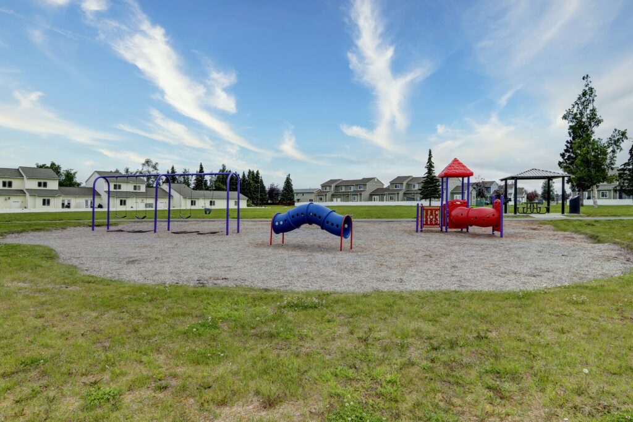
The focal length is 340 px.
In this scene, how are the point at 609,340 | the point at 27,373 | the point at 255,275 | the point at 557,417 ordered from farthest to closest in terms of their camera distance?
the point at 255,275 > the point at 609,340 > the point at 27,373 > the point at 557,417

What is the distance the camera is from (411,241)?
14.8 meters

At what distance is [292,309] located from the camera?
5.55 meters

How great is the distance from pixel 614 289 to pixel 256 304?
6.70 metres

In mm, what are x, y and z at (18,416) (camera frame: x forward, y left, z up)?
(2895, 2518, -1735)

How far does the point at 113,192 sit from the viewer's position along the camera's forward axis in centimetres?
6169

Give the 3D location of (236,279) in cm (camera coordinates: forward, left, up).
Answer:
(787, 184, -158)

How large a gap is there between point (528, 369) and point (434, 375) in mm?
1007

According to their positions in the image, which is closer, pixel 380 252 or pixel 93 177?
pixel 380 252

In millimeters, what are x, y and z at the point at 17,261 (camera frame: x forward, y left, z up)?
(9445, 8234, -1388)

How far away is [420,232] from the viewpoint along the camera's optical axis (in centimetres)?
1836

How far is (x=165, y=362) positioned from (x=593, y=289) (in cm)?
745

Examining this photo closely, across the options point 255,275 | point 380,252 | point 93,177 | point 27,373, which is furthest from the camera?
point 93,177

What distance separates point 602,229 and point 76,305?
21.4 m

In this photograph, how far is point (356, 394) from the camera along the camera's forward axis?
3133mm

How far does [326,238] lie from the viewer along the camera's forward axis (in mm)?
16172

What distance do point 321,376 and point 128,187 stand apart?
76.4 m

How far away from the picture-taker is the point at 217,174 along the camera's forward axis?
19.2 metres

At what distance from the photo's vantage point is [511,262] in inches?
389

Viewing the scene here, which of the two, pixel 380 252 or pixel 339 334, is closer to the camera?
pixel 339 334

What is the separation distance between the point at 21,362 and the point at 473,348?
201 inches

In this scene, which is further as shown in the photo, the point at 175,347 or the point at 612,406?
the point at 175,347

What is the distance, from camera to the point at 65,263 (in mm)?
9719
